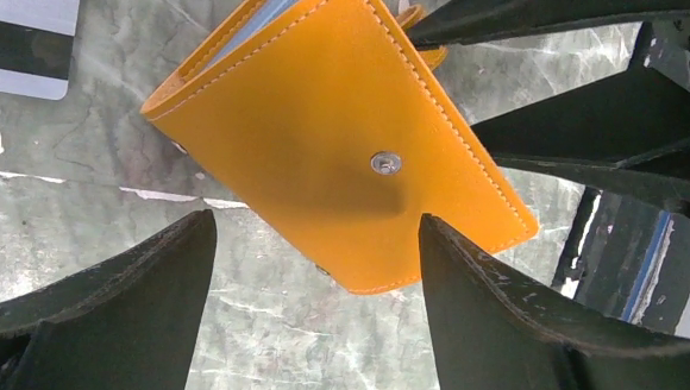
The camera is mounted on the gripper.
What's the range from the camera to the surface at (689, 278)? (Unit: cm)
32.9 centimeters
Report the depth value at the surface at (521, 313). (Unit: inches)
3.1 inches
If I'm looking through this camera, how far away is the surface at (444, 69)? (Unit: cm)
20.5 centimeters
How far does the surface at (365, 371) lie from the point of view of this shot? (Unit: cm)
23.7 centimeters
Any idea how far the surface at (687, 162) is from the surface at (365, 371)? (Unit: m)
0.155 meters
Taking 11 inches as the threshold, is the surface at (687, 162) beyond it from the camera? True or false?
False
